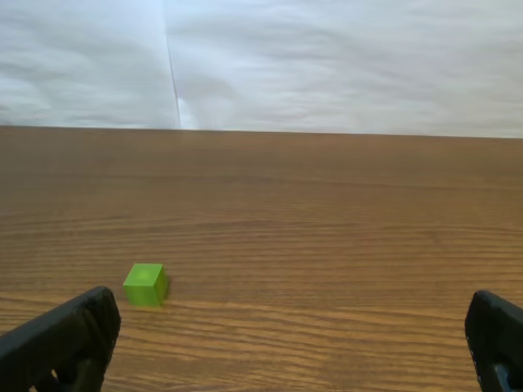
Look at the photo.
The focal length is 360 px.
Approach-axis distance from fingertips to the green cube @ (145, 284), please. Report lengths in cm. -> around 15.1 cm
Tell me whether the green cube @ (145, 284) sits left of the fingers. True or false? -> true
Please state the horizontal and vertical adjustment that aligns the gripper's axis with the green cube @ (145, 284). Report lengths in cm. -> 12.3 cm to the left, then 12.8 cm down
